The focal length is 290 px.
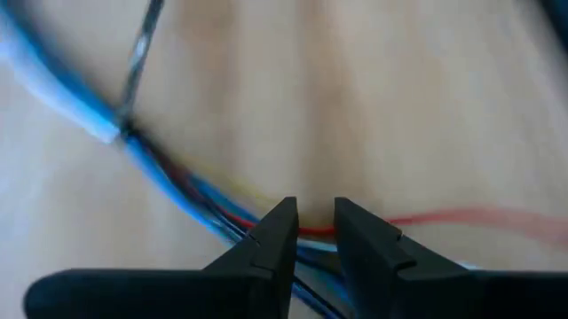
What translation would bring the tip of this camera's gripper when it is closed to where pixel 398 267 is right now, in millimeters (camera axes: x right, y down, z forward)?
(13, 2, -52)

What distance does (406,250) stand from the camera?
0.213 feet

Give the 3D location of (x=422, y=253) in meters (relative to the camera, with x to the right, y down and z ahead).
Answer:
(0.030, 0.020, 0.064)

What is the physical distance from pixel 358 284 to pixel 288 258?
21 mm

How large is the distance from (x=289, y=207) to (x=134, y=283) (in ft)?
0.206

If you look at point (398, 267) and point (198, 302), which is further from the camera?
point (398, 267)

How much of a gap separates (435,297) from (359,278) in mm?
33

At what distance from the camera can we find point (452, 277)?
0.040 meters

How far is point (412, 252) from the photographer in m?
0.064

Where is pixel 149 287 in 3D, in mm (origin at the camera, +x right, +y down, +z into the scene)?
(-16, 15, 34)

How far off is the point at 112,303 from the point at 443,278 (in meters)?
0.045

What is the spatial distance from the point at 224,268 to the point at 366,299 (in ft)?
0.123

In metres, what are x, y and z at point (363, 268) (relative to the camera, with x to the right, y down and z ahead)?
(0.019, 0.027, 0.072)

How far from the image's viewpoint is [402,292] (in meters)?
0.053

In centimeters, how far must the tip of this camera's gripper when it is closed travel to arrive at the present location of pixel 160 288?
7.9

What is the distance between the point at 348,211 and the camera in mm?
91

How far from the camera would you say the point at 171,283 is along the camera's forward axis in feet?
0.112

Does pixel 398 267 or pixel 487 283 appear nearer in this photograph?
pixel 487 283

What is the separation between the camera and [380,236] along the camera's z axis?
0.237ft

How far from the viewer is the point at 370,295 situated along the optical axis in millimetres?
68

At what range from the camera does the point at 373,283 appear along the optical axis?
0.067 metres
